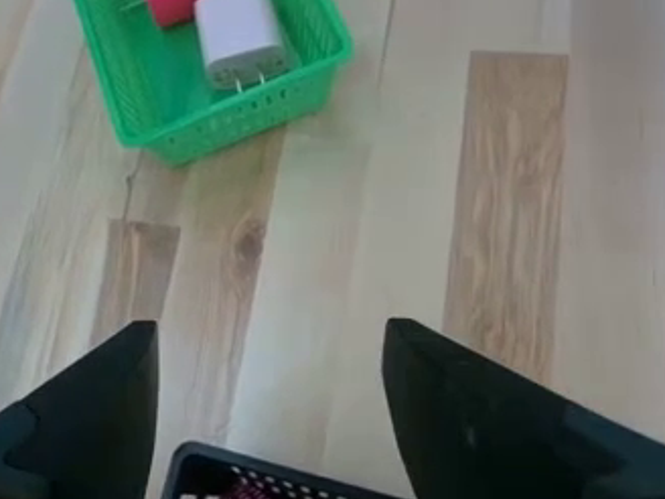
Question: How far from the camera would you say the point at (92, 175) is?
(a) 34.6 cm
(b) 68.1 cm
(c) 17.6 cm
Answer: (a)

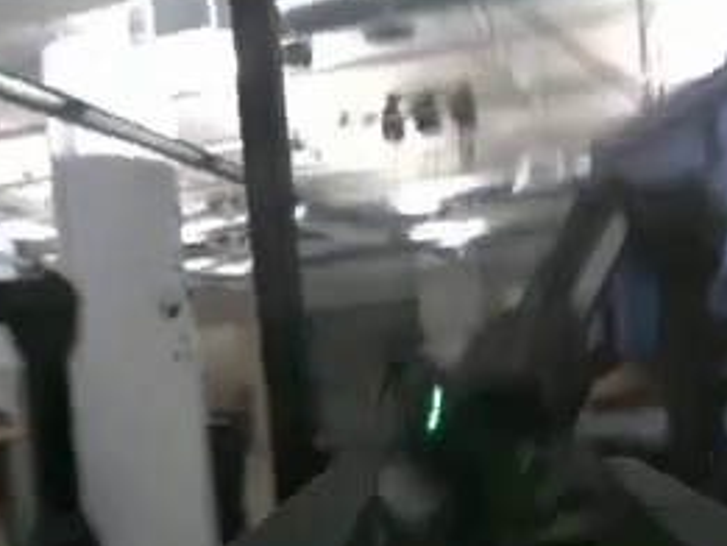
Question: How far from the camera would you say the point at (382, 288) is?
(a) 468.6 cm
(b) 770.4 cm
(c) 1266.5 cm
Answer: (a)

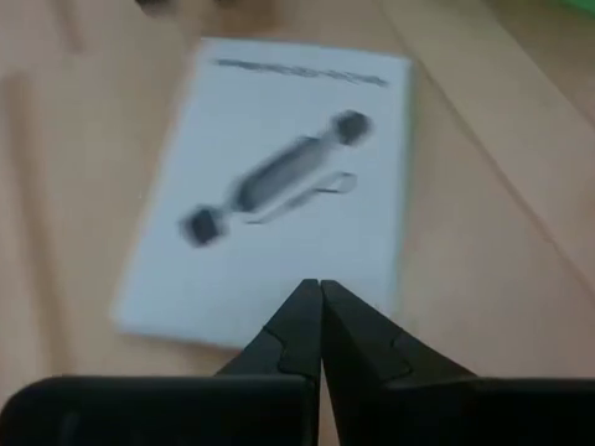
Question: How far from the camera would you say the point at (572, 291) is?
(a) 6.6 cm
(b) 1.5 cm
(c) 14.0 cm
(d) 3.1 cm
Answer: (c)

